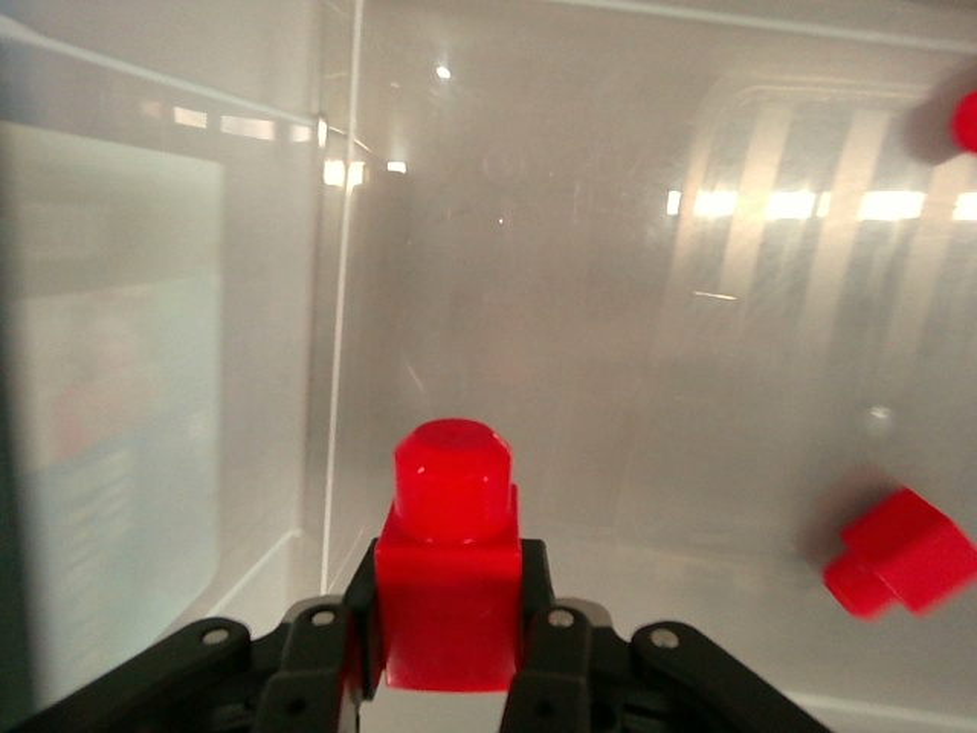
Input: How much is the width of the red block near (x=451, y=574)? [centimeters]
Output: Approximately 3.1 cm
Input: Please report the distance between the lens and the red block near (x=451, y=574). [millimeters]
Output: Approximately 121 mm
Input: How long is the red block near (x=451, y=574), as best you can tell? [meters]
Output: Approximately 0.059 m
